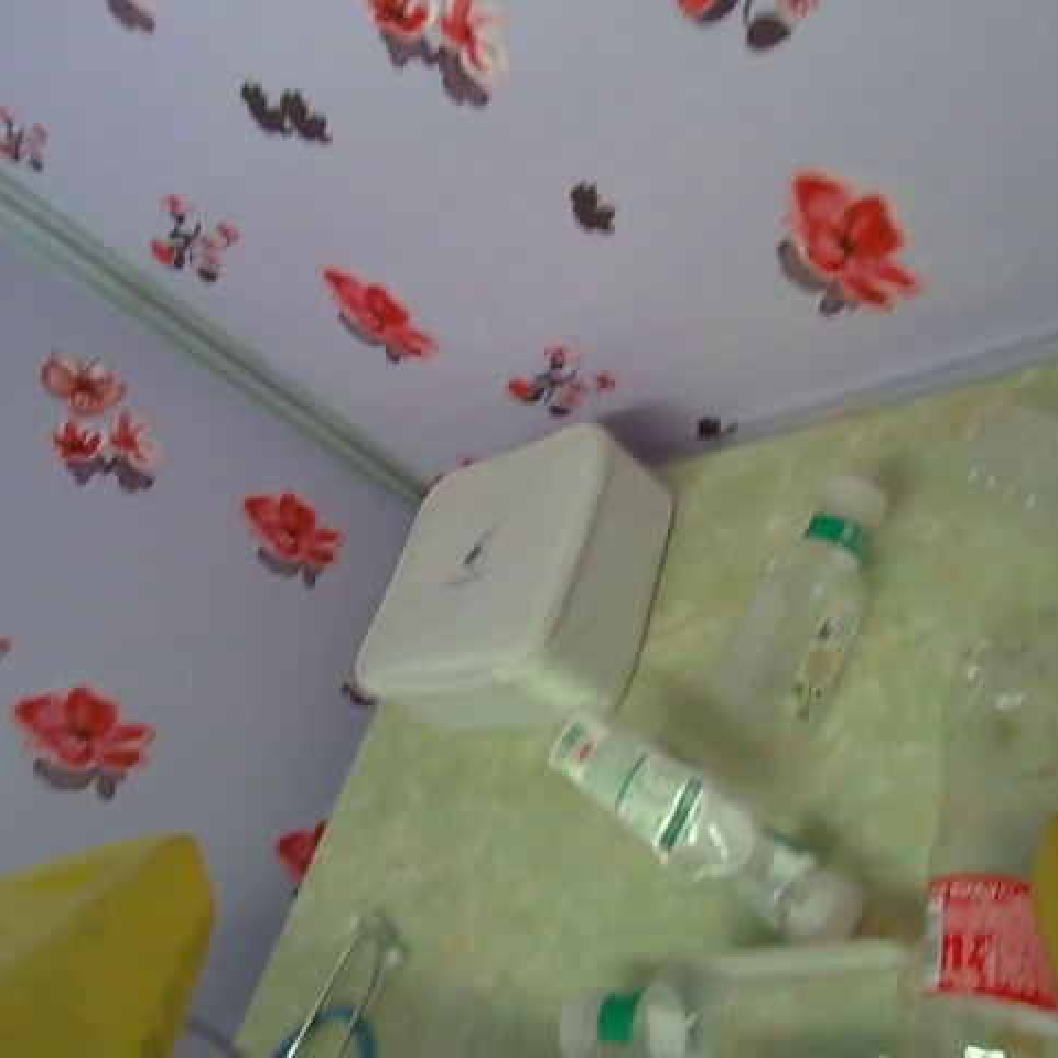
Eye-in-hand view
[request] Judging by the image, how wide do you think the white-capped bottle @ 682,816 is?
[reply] 4.8 cm.
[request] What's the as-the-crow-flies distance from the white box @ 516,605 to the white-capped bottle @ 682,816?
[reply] 22.3 cm.
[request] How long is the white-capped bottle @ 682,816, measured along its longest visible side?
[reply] 19.5 cm.
